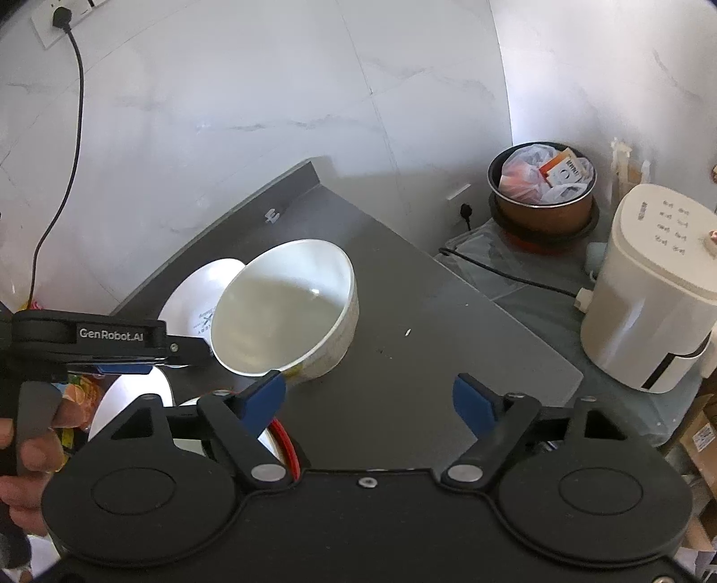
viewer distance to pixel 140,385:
36.5 centimetres.
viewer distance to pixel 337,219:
47.5 centimetres.
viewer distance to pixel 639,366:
35.6 centimetres.
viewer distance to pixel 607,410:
6.9 centimetres.
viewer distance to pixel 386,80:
52.6 centimetres.
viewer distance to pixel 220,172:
46.7 centimetres.
